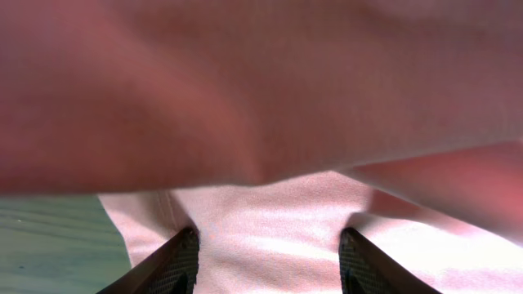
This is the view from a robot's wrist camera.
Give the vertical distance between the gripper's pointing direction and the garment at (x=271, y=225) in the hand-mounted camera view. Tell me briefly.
Looks like 0.005 m up.
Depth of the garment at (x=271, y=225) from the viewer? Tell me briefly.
The camera is 0.095 m from the garment at (x=271, y=225).
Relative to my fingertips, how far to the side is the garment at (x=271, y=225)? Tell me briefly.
Maybe 0.004 m right.
